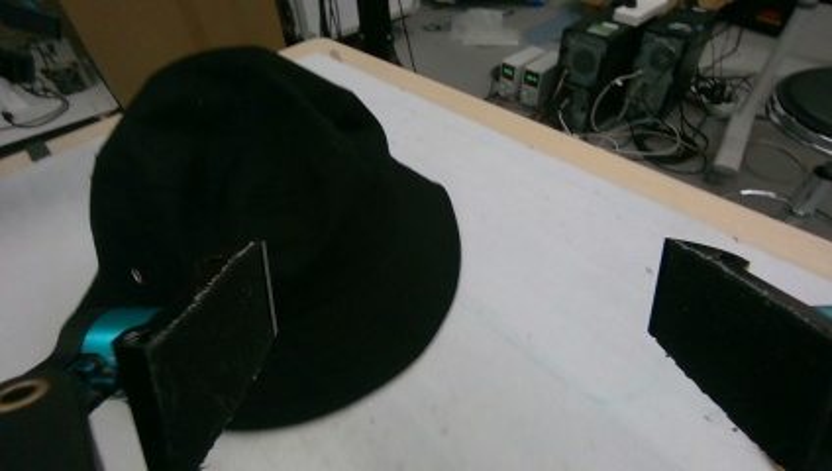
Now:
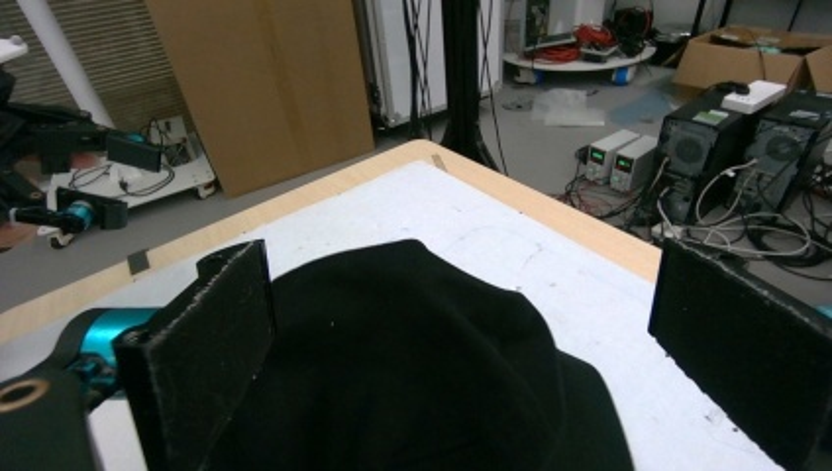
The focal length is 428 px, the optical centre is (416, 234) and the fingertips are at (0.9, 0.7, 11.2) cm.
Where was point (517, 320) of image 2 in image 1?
[348, 111]
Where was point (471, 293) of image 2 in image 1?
[307, 80]
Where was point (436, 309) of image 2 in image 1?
[275, 85]
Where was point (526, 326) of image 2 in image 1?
[359, 118]
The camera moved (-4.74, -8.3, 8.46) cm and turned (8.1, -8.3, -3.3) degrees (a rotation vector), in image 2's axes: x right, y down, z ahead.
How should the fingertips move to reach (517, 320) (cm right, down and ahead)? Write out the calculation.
In image 1: (348, 111)
Lens distortion: small
Corrected for the turn = (348, 111) rotated by (-8.1, 8.3, 3.3) degrees = (417, 174)
Parallax in y = 174 − 320 = -146 px
Pixels from centre = 174 − 234 = -60 px
Depth = (focal length × move down − pixels from centre × move ahead) ÷ parallax = (428 × (-8.3) − (-60) × 8.46) ÷ (-146) = (-3552.4 − (-507.6)) ÷ (-146) = -3044.8 ÷ (-146) = 20.9 cm
Right of the camera = (x − centre x) × depth ÷ focal length = (517 − 416) × 20.9 ÷ 428 = 4.9 cm
Down from the camera = (y − centre y) × depth ÷ focal length = (320 − 234) × 20.9 ÷ 428 = 4.2 cm
Offset = (right, down, depth) − fingertips = (4.9, 4.2, 20.9) − (0.9, 0.7, 11.2) = (4.0, 3.5, 9.7) cm
Between the fingers? no
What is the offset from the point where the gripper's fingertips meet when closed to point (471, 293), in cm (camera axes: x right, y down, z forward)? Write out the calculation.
In image 1: (307, 80)
Lens distortion: small
Corrected for the turn = (307, 80) rotated by (-8.1, 8.3, 3.3) degrees = (381, 144)
Parallax in y = 144 − 293 = -149 px
Pixels from centre = 144 − 234 = -90 px
Depth = (focal length × move down − pixels from centre × move ahead) ÷ parallax = (428 × (-8.3) − (-90) × 8.46) ÷ (-149) = (-3552.4 − (-761.4)) ÷ (-149) = -2791 ÷ (-149) = 18.7 cm
Right of the camera = (x − centre x) × depth ÷ focal length = (471 − 416) × 18.7 ÷ 428 = 2.4 cm
Down from the camera = (y − centre y) × depth ÷ focal length = (293 − 234) × 18.7 ÷ 428 = 2.6 cm
Offset = (right, down, depth) − fingertips = (2.4, 2.6, 18.7) − (0.9, 0.7, 11.2) = (1.5, 1.9, 7.5) cm
Between the fingers? no
